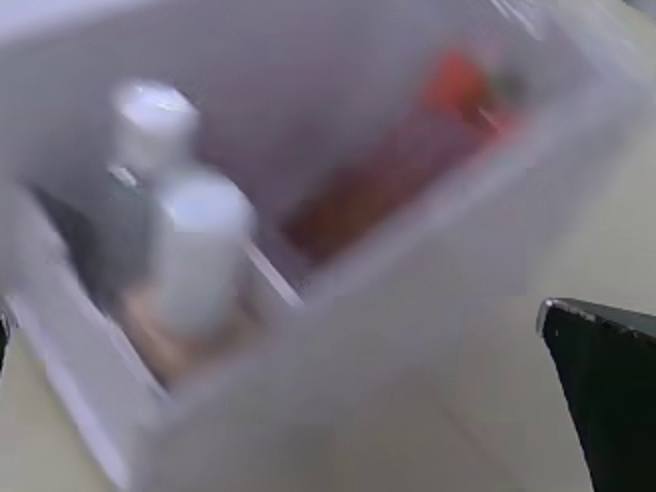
Could you check which is nearer to the camera, the surface at 263,367 or the surface at 601,479? Answer in a sentence.
Answer:
The surface at 601,479 is the nearer one.
What's the depth of the surface at 343,319 in this frame (meters)? Tell me briefly.
Answer:
Approximately 0.241 m.
From this vantage point, how far off is the surface at 597,433 (meters)? Answer in a sentence.
Answer:
Its depth is about 0.097 m.
Tell me if the surface at 623,399 is beyond 0.2 m from the camera. True or false?
Answer:
False
Check if the surface at 505,87 is closer to camera than the surface at 327,179. True or false?
Answer:
True
Estimate the true distance between the surface at 263,367 and the surface at 601,479. Use meters. Tell me briefly.
Answer:
Approximately 0.142 m.
